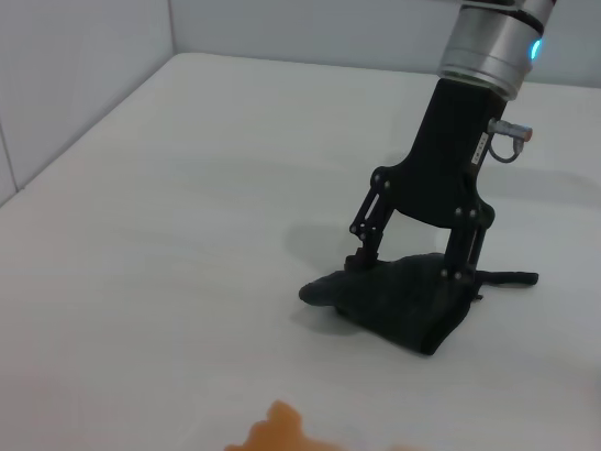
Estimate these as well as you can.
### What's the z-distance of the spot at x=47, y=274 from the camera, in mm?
529

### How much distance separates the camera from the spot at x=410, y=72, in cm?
90.3

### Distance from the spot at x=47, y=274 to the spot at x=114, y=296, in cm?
6.2

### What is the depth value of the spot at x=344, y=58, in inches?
35.8

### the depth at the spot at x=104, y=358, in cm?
45.5

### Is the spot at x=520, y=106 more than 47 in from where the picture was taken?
no

